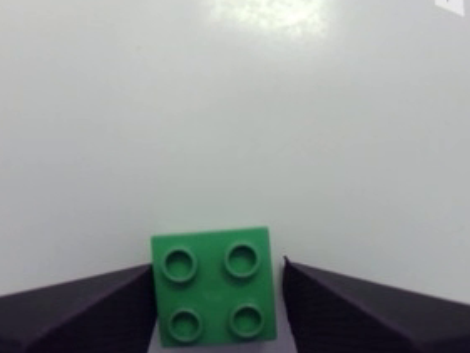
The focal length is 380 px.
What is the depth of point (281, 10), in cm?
12.7
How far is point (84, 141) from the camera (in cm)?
12.2
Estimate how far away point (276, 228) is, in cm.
11.7
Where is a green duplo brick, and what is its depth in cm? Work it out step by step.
Position in the image: (213, 266)
Endpoints: (156, 292), (271, 283)
Apparent span = sqrt((271 - 156)^2 + (292 - 283)^2) = 115 px
Real span ≈ 3.1 cm
Depth = focal length * real span / apparent span = 380 * 3.1 / 115 = 10.2 cm
